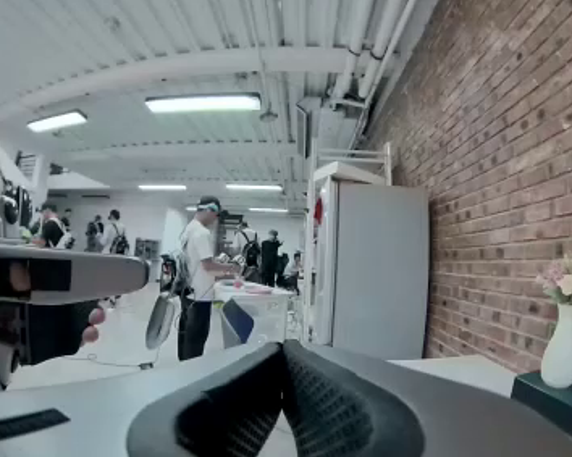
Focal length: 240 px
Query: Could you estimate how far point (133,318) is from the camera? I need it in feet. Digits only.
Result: 10.2
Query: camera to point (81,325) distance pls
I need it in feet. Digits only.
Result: 0.5
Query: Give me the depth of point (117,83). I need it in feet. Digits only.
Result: 7.1
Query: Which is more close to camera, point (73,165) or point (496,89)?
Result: point (496,89)
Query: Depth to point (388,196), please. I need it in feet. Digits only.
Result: 4.0
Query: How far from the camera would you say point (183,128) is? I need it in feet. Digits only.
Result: 11.5
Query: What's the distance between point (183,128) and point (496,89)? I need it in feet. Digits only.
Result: 12.6
